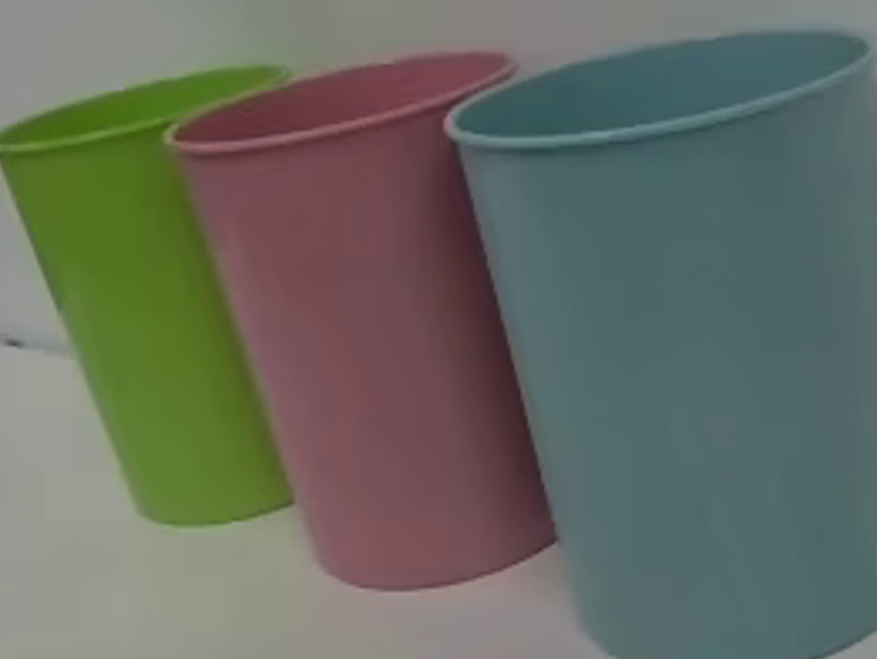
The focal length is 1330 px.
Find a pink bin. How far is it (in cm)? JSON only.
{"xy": [374, 317], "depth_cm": 56.9}
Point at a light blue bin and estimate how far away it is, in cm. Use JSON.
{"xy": [690, 351], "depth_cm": 46.3}
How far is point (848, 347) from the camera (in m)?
0.480
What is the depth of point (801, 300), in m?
0.461
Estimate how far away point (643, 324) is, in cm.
46.0
